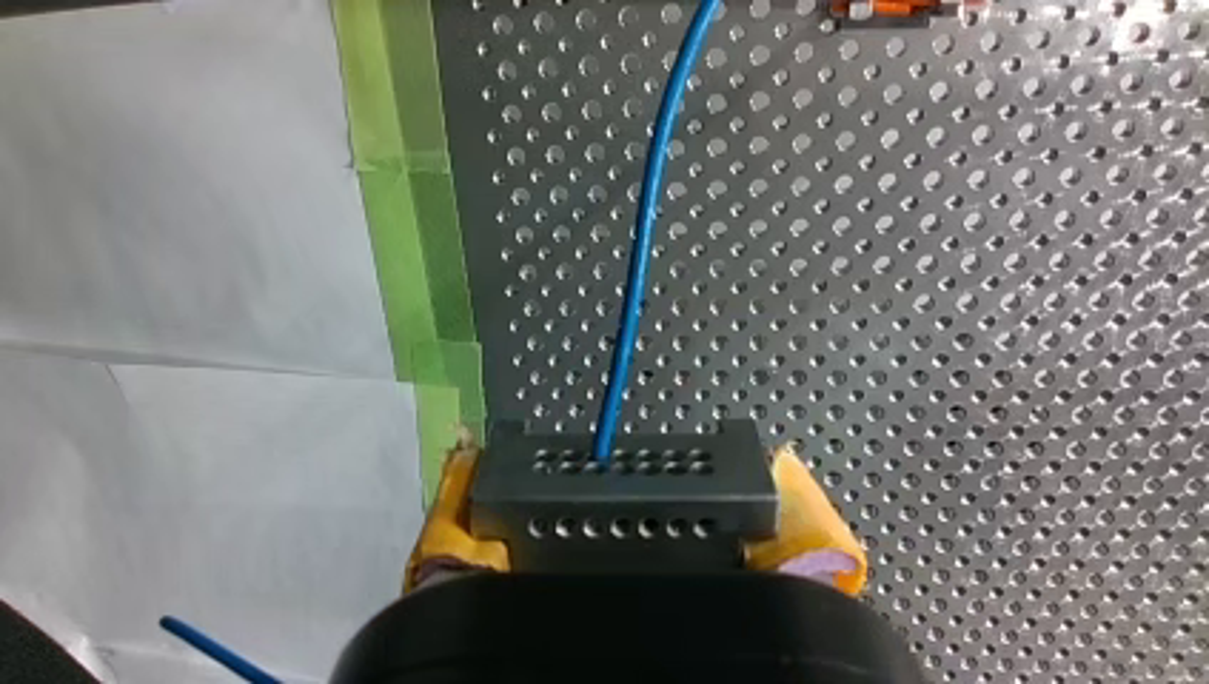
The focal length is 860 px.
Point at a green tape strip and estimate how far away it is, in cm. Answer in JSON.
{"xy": [437, 369], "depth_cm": 48.2}
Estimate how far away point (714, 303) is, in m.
0.45
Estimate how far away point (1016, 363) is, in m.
0.43
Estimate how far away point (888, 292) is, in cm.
42.7
